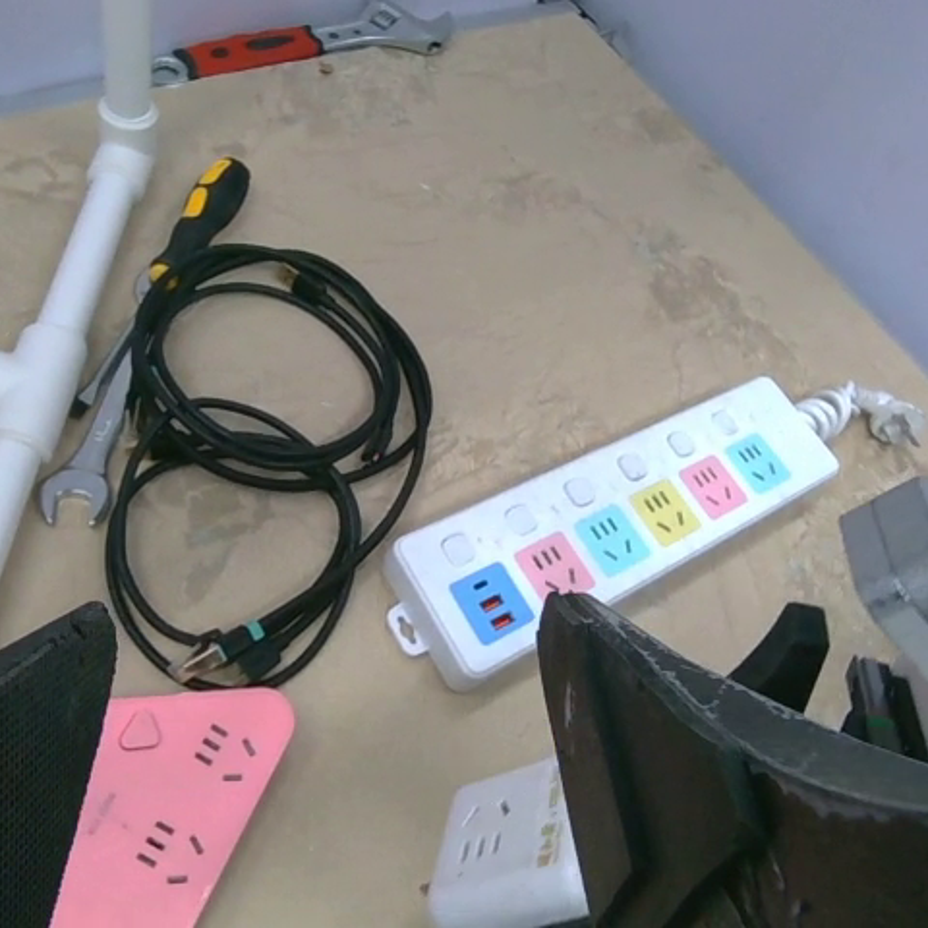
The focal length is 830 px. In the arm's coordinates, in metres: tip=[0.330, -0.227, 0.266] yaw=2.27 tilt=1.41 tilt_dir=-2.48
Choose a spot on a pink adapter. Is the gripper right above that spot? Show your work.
Pink adapter: pixel (192, 745)
Spot straight below the gripper: (228, 819)
Error right in the picture ≈ -0.017 m
Error up in the picture ≈ 0.026 m
Picture right, in the arm's axes = (cos(yaw), sin(yaw)) = (cos(2.27), sin(2.27)) = (-0.644, 0.765)
Picture up, in the arm's axes = (-sin(yaw), cos(yaw)) = (-0.765, -0.644)
Move = error right × picture right + error up × picture up = -0.017 × (-0.644, 0.765) + 0.026 × (-0.765, -0.644) = (-0.009, -0.030) m
Target = tip + move = (0.330, -0.227) + (-0.009, -0.030) = (0.321, -0.257) m
Length of the move = √((-0.009)² + (-0.030)²) = 0.031 m
Lined up (within 0.02 m)? 0.031 ≥ 0.02, so no
